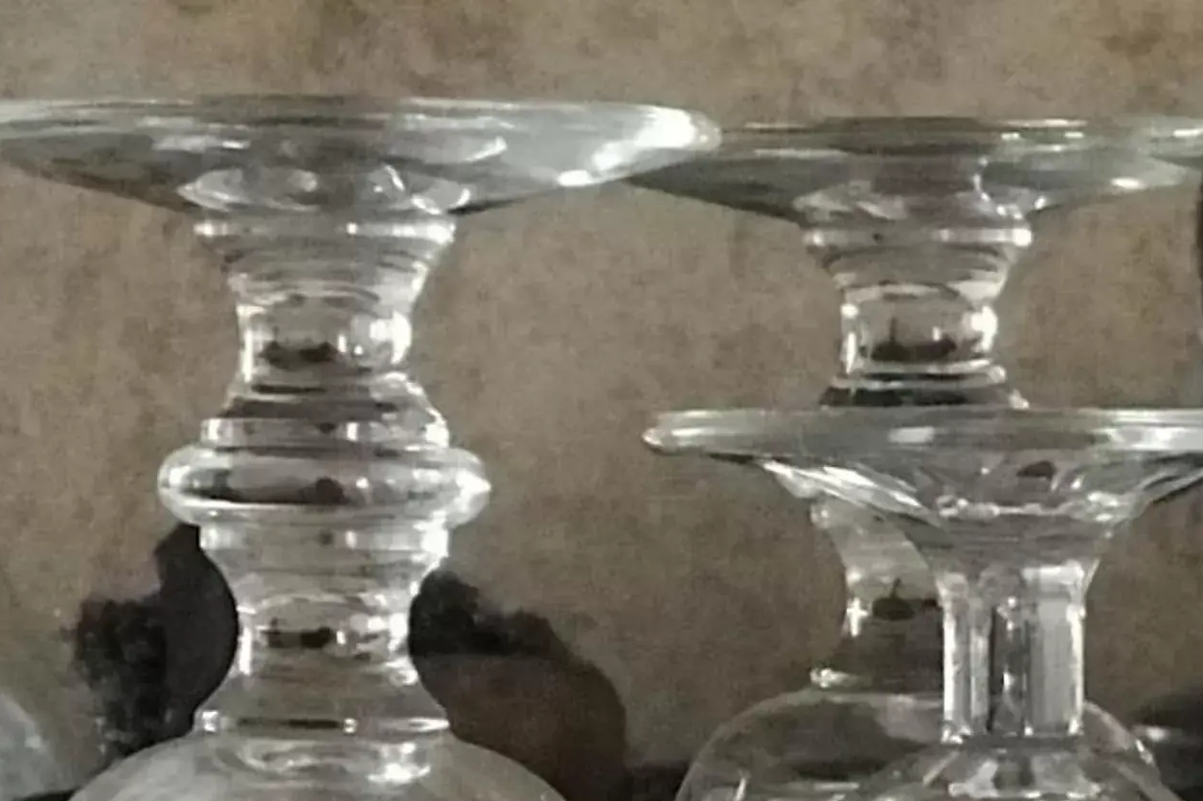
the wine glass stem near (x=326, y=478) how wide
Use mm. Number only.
31
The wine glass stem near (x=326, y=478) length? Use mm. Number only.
49
